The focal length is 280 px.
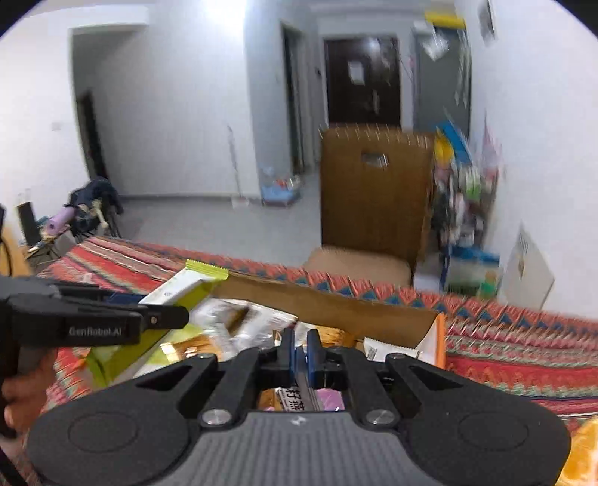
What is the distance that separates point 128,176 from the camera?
3.248m

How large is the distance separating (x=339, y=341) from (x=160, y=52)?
340.6 centimetres

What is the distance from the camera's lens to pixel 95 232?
1831 millimetres

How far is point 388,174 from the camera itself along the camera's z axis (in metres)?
0.838

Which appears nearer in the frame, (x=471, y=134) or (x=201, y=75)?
(x=471, y=134)

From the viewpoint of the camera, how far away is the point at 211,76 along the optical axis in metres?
2.096

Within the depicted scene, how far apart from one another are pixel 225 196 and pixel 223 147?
1.768 ft

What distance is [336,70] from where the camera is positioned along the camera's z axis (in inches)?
135.93

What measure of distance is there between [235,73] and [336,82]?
2234 mm

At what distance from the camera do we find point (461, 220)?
5.061 feet

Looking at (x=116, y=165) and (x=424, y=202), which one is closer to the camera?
(x=424, y=202)

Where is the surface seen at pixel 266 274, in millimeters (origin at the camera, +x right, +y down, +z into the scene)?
(-55, 6, 450)

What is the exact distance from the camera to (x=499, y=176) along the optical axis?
1.228 meters

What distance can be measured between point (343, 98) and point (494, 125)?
3060mm

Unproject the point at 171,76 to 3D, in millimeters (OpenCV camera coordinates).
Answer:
(-1371, -2065, 2193)

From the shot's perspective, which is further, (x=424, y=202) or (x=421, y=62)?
(x=421, y=62)

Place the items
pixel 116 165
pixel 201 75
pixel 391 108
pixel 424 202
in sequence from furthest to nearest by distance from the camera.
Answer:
pixel 391 108 → pixel 116 165 → pixel 201 75 → pixel 424 202

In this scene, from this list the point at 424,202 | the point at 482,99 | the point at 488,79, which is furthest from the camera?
the point at 482,99

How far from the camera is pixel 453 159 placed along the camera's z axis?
1.721 metres

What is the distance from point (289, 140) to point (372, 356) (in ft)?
10.642

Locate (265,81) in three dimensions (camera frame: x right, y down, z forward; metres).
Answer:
(-0.347, -1.896, 2.318)

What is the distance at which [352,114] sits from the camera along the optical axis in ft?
12.475

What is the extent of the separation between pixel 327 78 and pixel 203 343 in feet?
14.886
